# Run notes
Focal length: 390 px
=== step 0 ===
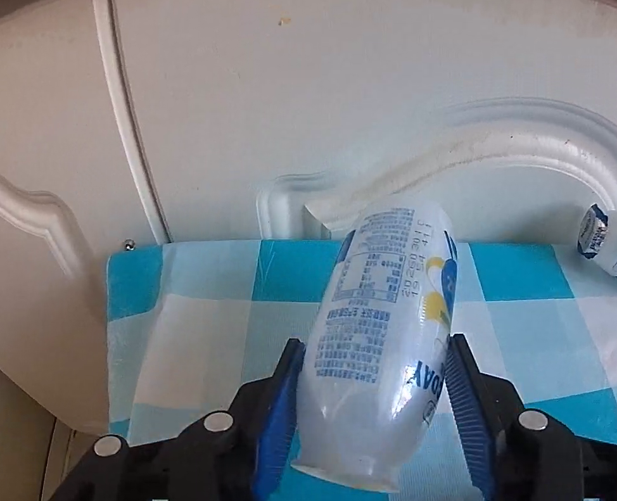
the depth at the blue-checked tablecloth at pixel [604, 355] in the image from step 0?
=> 147 mm
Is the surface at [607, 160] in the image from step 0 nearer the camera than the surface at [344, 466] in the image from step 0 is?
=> no
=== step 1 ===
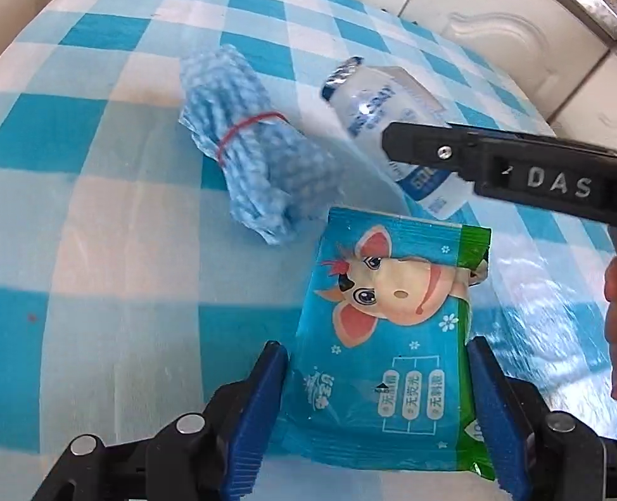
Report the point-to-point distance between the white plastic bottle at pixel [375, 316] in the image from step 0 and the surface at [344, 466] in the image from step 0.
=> 41 mm
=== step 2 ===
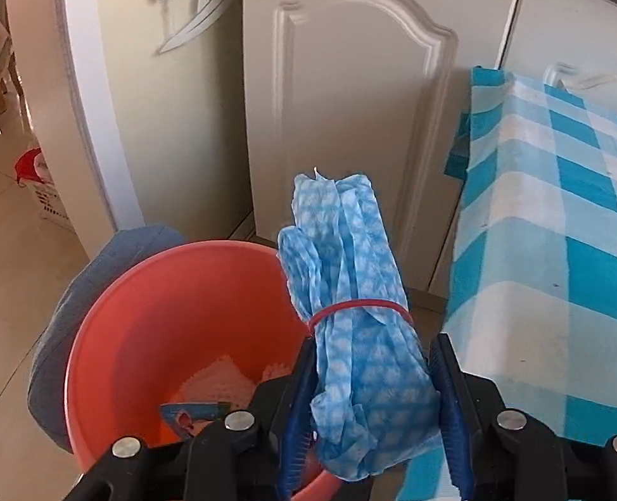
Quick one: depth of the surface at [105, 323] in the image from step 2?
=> 270 mm
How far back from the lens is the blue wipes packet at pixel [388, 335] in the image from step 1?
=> 118 mm
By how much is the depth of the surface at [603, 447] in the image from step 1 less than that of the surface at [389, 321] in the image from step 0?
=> 47 mm
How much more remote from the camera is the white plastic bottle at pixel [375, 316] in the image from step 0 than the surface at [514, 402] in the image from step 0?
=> 25 mm
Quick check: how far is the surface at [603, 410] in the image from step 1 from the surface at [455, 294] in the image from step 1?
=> 165 mm
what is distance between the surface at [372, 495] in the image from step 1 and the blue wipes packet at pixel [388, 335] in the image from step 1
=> 60 mm
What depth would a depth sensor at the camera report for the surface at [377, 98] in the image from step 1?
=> 177 mm
